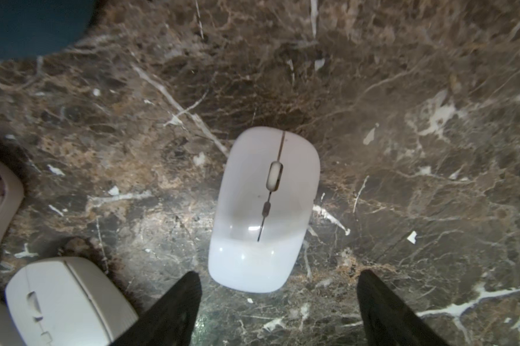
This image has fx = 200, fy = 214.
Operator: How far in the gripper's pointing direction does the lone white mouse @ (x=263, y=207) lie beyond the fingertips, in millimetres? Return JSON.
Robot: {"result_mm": 29}
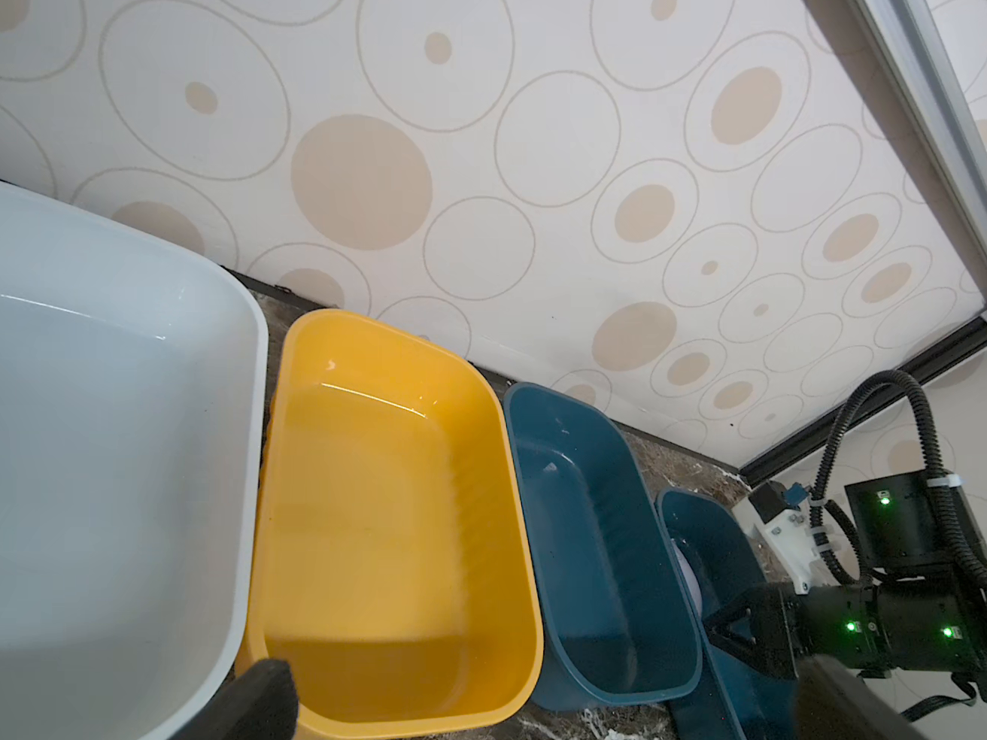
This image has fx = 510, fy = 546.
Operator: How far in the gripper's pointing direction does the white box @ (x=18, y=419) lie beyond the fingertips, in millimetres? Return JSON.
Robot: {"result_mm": 158}
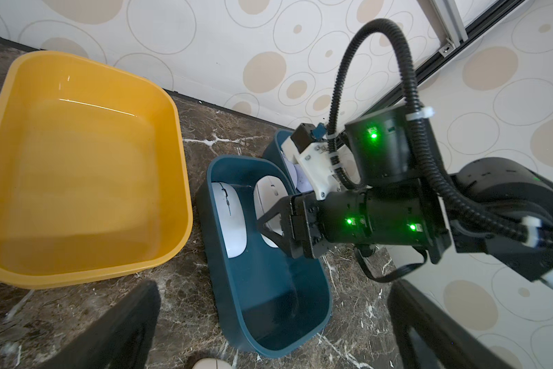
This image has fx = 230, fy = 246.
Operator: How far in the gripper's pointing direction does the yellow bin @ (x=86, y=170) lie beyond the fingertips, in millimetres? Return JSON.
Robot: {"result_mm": 181}
